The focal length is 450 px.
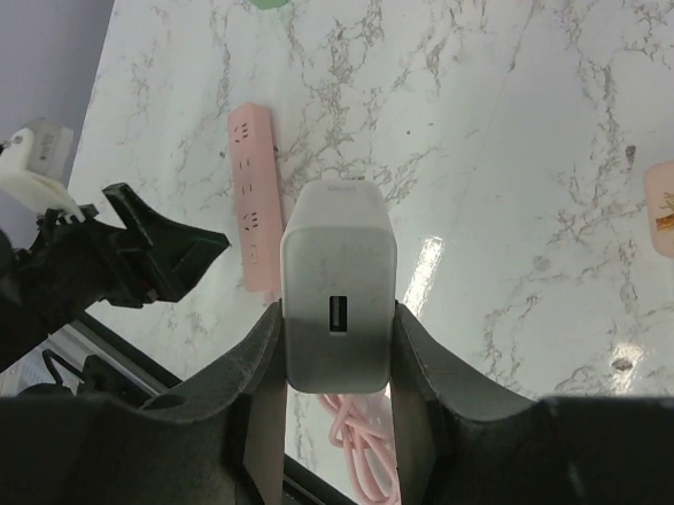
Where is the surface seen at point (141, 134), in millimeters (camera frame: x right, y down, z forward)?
(-265, -160, 613)

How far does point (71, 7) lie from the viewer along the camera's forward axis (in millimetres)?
658

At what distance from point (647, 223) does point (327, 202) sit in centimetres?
30.8

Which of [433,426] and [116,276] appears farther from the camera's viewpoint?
[116,276]

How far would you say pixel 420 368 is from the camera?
0.091 m

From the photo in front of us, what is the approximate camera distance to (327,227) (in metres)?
0.117

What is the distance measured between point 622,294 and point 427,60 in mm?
266

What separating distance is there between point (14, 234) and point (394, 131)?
2.073 ft

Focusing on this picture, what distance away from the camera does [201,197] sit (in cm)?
55.5

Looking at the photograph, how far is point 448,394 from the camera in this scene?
77 millimetres

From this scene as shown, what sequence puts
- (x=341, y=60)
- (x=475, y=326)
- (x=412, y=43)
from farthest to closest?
(x=341, y=60), (x=412, y=43), (x=475, y=326)

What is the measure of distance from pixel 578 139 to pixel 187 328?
46.9 cm

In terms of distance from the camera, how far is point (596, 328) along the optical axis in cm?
34.5

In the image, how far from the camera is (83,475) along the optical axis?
3.6cm

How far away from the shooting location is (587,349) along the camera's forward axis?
0.348 m

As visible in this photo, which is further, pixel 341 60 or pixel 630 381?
pixel 341 60

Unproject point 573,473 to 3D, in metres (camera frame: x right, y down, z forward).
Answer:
(0.019, 0.018, 0.035)

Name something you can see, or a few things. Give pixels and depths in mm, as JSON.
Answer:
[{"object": "white USB charger plug", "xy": [334, 302], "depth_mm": 126}]
